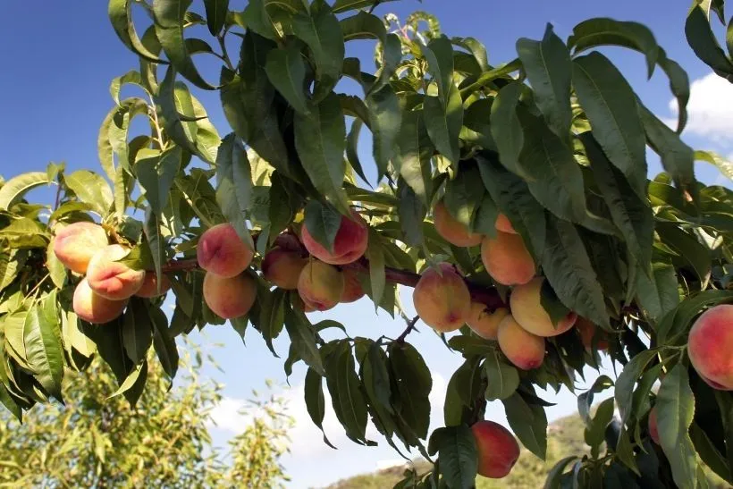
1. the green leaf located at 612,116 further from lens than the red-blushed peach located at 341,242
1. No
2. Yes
1
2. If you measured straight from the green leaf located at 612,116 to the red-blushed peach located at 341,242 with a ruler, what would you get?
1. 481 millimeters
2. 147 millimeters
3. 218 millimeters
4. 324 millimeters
4
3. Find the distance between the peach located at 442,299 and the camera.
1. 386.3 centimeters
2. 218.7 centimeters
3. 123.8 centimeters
3
